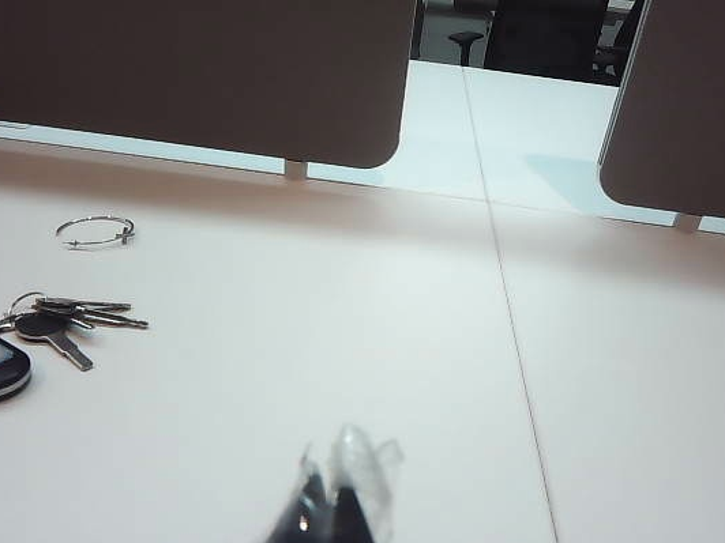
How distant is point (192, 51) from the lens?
1.831 ft

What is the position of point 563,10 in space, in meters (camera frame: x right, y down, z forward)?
(0.858, -1.117, 2.588)

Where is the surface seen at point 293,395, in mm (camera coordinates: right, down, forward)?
(-39, 70, 355)

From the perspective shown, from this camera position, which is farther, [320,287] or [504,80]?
[504,80]

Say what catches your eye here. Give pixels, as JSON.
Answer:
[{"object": "thin metal ring", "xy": [97, 230]}]

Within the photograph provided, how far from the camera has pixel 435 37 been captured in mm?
3655

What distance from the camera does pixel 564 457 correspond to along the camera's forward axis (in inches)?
12.99

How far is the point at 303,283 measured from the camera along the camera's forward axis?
0.461 m

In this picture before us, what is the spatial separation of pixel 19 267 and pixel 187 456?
0.227m

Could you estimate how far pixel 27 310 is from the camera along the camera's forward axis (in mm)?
405

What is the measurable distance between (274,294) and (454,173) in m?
0.330

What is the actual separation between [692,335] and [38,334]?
43.9cm

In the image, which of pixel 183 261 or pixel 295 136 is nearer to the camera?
pixel 183 261

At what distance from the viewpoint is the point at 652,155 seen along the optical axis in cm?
57.4

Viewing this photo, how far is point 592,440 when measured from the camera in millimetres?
343

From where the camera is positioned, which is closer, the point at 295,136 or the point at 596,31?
the point at 295,136

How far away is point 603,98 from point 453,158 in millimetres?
541

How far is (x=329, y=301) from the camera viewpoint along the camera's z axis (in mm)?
443
